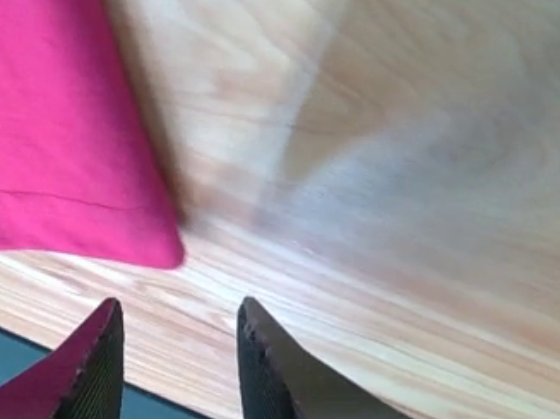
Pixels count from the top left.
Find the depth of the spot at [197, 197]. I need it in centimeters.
15.8

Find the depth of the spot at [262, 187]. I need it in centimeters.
15.0

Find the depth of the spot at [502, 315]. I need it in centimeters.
16.3

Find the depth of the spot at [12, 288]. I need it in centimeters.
21.9

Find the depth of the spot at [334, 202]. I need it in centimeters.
14.8

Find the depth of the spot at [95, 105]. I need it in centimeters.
13.2

